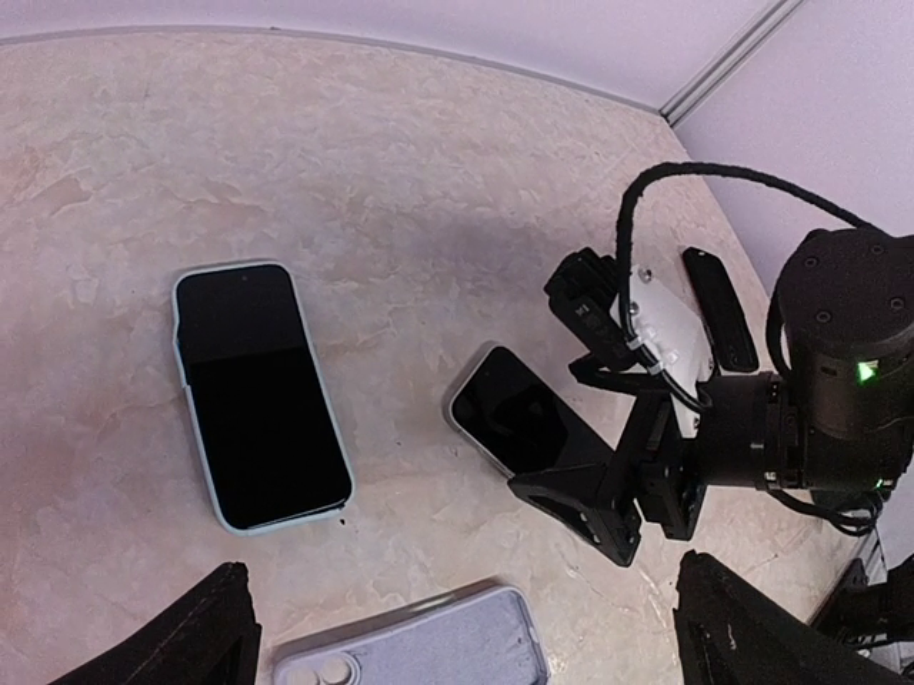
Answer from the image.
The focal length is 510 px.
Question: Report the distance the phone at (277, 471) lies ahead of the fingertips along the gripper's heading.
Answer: 12.4 cm

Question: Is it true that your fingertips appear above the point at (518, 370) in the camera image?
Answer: no

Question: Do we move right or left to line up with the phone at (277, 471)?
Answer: left

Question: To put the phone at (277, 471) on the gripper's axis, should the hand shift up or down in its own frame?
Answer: down

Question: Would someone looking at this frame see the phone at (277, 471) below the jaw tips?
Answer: no

